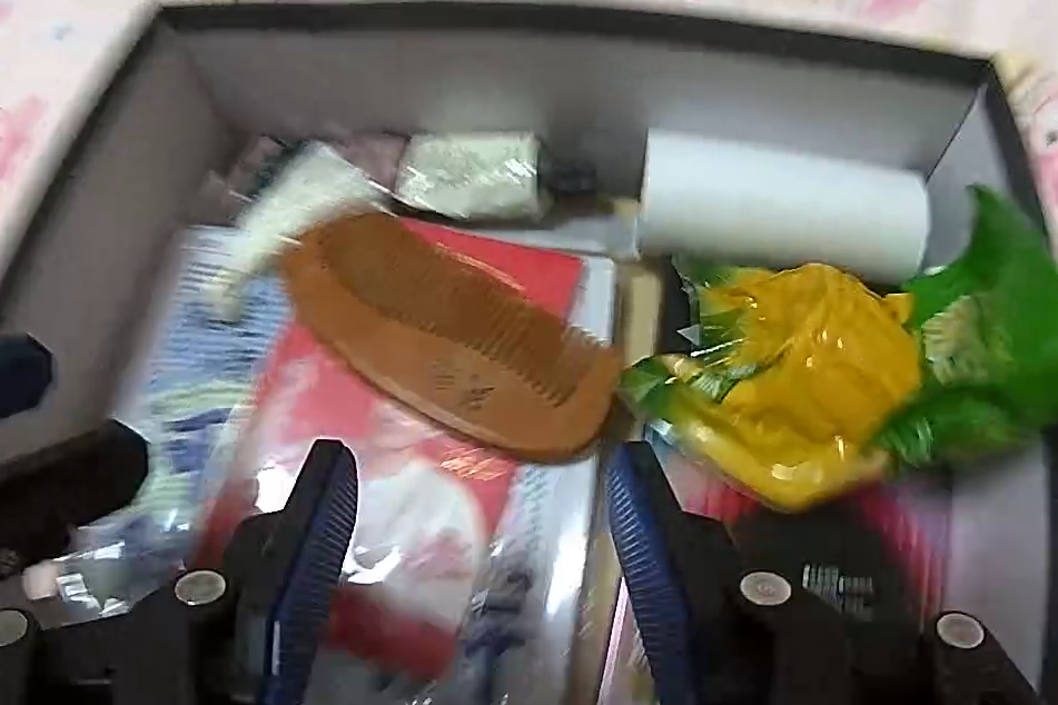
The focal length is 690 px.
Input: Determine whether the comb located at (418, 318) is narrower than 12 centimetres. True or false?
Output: True
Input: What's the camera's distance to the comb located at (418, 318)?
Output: 22.4 centimetres
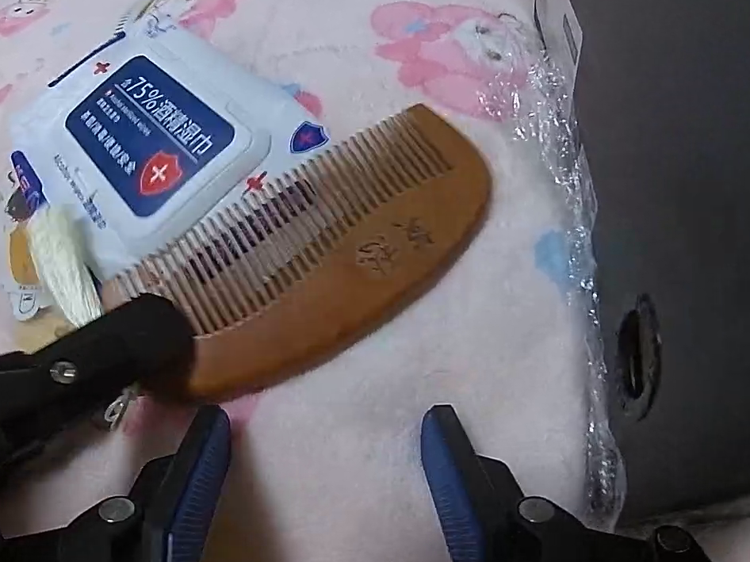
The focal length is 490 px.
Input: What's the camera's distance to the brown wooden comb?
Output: 13.1 centimetres
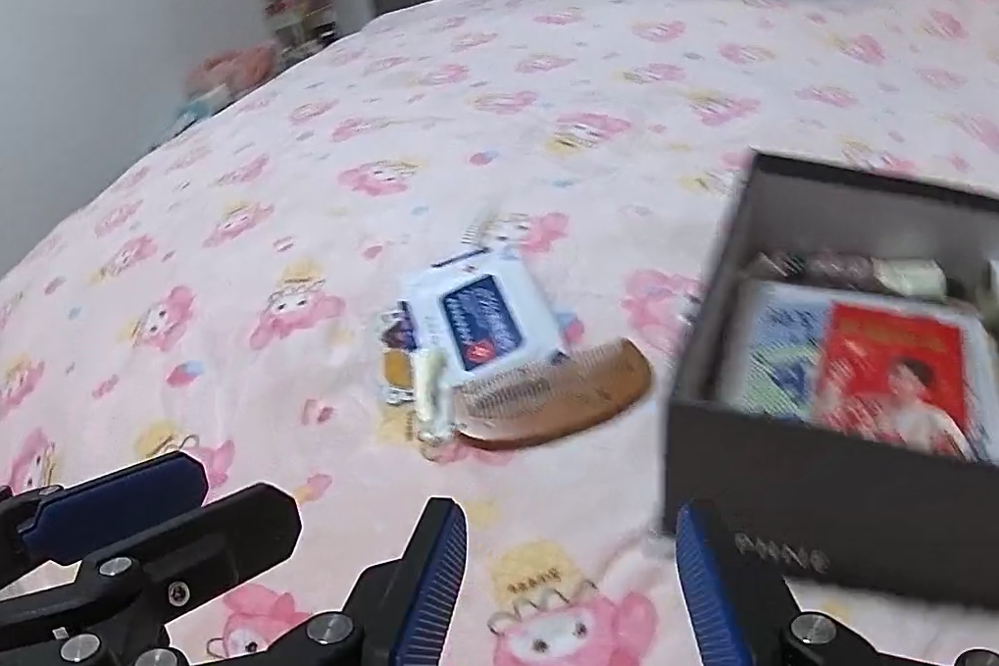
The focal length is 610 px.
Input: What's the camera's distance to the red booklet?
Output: 30.3 centimetres
